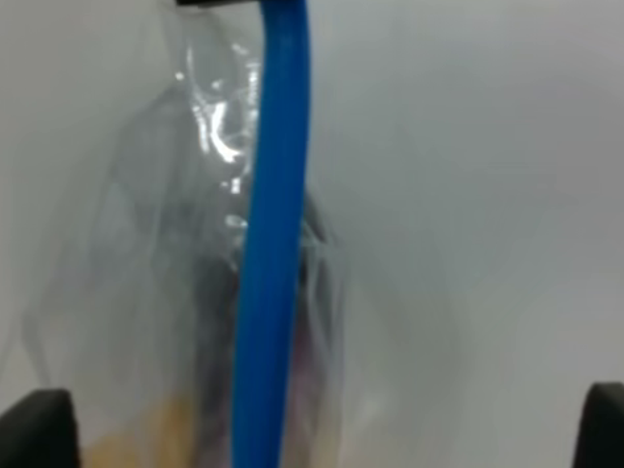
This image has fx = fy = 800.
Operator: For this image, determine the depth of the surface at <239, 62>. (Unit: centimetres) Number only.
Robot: 33.9
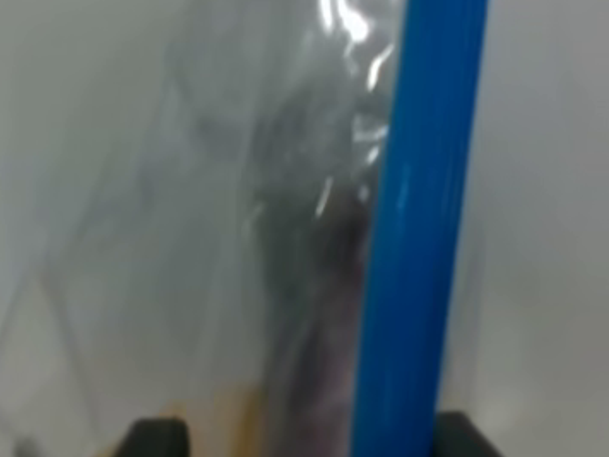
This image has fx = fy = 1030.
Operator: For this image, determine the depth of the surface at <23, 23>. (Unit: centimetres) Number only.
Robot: 36.7
